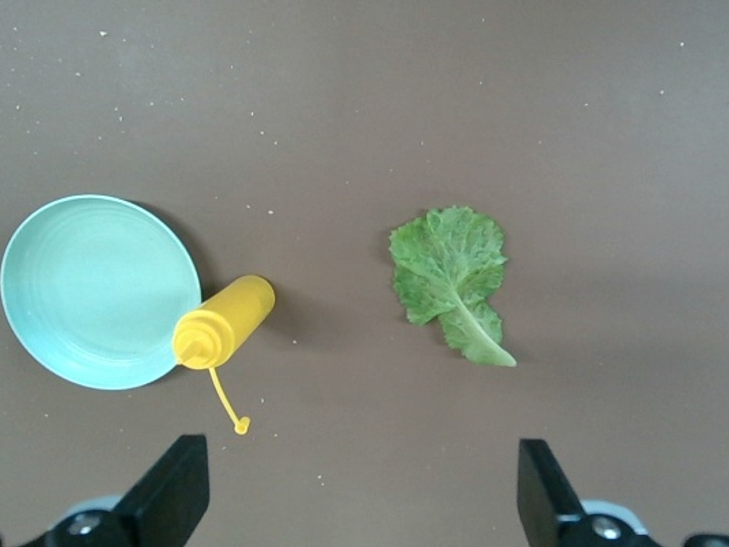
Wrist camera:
<question>Suppose the lettuce gets packed so it sits right over the mustard bottle at (223, 324). In the photo, does the lettuce move right or left?</question>
<answer>left</answer>
<question>If a tool sits on the right side of the lettuce in the camera's view and pushes it sideways, will the lettuce move away from the gripper?</question>
<answer>no</answer>
